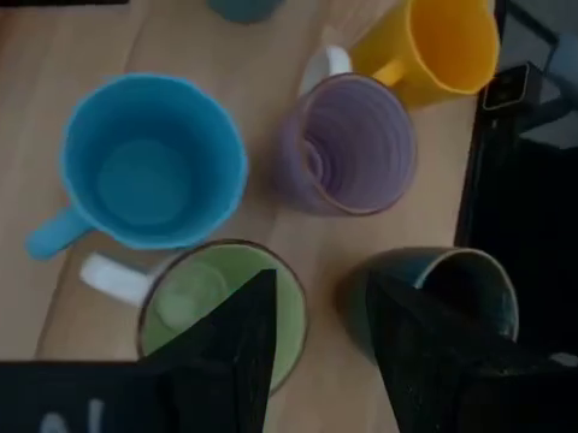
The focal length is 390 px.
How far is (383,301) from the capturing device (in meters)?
0.09

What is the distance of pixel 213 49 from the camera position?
29.9 centimetres

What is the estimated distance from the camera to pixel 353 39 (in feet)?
1.17

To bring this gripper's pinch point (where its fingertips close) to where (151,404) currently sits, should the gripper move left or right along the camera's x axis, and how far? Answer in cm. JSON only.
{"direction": "left", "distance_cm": 2.3}

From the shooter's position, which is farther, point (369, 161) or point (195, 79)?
point (195, 79)

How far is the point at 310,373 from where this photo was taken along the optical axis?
32.5cm

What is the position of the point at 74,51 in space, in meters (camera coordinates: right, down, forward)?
(-0.143, -0.110, 0.259)

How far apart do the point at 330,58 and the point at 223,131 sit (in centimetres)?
9.3

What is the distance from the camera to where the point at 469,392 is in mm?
57

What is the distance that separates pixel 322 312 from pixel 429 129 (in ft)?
0.69

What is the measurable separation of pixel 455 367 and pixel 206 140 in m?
0.20

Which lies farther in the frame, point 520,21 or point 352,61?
point 520,21

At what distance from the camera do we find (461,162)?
406 millimetres

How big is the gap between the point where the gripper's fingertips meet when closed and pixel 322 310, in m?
0.23

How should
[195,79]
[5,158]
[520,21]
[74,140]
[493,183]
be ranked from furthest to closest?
[520,21]
[493,183]
[195,79]
[5,158]
[74,140]

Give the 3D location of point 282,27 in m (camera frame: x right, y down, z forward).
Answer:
(-0.005, -0.158, 0.325)

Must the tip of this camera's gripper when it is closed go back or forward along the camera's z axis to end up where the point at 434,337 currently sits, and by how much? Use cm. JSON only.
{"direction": "back", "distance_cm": 4.3}

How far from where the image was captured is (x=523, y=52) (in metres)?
0.45

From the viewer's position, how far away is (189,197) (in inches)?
11.02

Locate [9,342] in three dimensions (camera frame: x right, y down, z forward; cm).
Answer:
(-17.2, 7.7, 23.7)

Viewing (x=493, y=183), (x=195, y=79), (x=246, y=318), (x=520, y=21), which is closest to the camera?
(x=246, y=318)

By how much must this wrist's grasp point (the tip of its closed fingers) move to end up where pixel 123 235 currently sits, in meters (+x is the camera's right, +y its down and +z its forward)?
(-0.089, -0.011, 0.076)

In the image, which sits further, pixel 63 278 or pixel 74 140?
pixel 63 278

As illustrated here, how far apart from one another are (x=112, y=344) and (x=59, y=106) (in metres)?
0.16

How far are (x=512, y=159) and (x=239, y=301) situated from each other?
1.348ft

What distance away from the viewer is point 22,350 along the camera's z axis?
0.24 m

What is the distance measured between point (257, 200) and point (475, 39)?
21.3cm
